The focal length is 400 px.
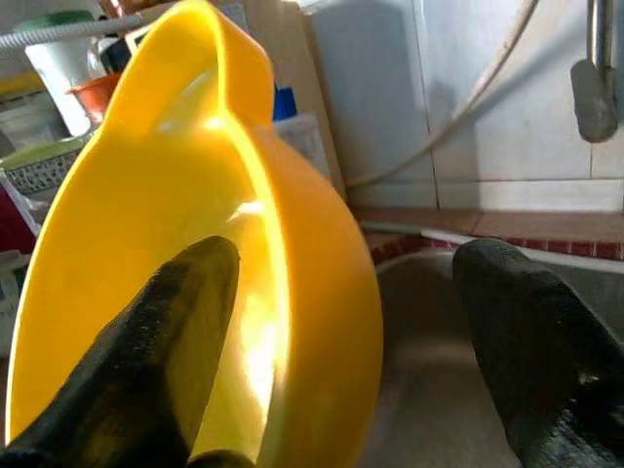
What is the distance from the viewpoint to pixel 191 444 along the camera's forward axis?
69mm

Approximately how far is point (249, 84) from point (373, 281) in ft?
0.171

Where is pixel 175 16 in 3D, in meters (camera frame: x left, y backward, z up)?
(0.035, -0.100, 0.055)

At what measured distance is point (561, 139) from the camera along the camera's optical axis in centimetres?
38.5

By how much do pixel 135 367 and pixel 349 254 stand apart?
41mm

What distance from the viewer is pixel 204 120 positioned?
131 millimetres

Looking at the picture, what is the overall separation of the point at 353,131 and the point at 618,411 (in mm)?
481

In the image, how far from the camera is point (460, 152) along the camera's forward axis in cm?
44.6

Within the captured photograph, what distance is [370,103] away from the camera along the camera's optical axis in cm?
47.9

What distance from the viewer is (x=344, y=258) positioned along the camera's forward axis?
0.241ft

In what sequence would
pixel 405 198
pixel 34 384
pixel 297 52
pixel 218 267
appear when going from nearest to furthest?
1. pixel 218 267
2. pixel 34 384
3. pixel 297 52
4. pixel 405 198

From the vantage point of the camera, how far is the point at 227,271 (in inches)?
3.85

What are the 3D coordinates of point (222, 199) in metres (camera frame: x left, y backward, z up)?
(0.033, -0.149, 0.012)

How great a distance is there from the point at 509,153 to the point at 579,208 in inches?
3.52

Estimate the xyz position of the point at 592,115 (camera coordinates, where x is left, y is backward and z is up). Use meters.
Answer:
(-0.222, -0.308, 0.090)

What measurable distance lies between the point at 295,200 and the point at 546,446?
0.056 metres

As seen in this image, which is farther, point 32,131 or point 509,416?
point 32,131

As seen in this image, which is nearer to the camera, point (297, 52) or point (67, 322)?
point (67, 322)

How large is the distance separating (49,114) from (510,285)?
0.838m

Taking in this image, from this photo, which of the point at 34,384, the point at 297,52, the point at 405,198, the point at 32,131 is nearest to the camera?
the point at 34,384

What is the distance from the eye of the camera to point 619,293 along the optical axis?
0.339 metres

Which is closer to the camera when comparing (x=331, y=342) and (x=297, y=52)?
(x=331, y=342)

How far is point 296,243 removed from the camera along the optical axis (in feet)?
0.207
